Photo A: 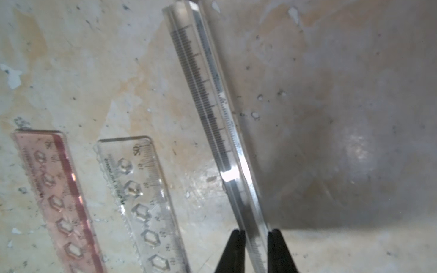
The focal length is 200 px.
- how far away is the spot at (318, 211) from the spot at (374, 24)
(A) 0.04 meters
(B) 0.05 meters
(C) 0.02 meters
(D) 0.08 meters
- D
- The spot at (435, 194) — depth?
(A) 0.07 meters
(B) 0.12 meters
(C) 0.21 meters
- A
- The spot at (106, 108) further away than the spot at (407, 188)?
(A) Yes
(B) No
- A
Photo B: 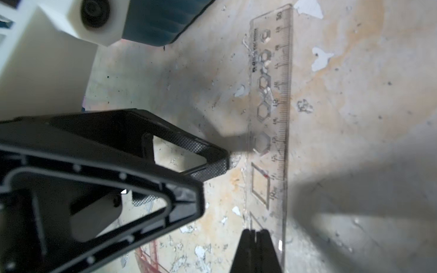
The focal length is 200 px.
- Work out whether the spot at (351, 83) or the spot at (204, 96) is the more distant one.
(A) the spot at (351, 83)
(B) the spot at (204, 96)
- B
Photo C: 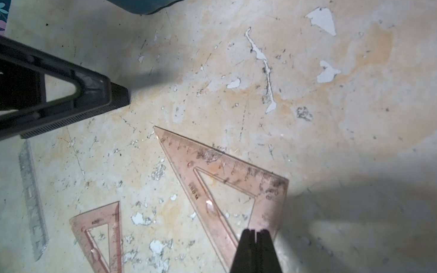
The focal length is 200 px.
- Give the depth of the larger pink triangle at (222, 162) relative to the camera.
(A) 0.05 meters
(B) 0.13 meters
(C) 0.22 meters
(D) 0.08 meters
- B
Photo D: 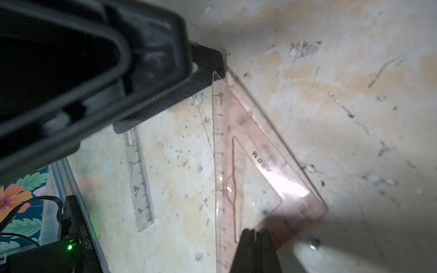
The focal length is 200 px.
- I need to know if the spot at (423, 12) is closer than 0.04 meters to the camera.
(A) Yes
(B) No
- B
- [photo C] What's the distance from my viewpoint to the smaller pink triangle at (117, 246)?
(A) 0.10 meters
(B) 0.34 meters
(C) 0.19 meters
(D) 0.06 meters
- C
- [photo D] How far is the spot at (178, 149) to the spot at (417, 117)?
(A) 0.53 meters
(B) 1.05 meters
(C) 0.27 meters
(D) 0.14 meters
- D
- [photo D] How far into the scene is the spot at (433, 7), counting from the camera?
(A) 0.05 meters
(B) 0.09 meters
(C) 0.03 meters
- A
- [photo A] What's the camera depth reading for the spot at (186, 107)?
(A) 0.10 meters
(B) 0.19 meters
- A
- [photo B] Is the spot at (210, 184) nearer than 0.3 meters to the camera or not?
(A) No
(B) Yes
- B
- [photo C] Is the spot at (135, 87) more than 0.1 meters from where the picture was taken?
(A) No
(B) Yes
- B
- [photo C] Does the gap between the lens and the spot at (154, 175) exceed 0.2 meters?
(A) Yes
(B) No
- B
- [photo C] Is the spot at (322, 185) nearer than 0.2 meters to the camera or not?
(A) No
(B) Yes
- B
